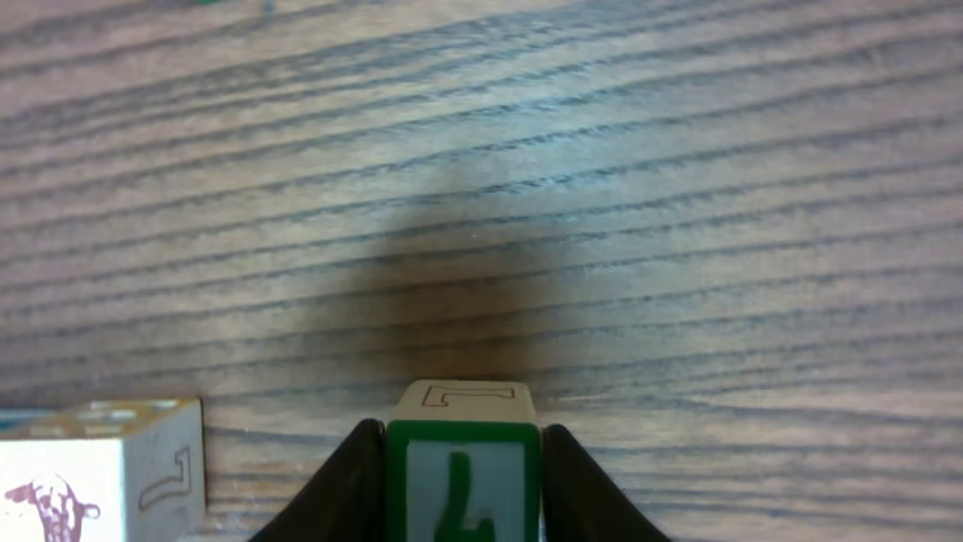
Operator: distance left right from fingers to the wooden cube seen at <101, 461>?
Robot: 74 mm left
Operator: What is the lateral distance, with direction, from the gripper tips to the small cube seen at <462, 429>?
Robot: 2 mm left
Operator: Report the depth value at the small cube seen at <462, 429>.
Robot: 80 mm
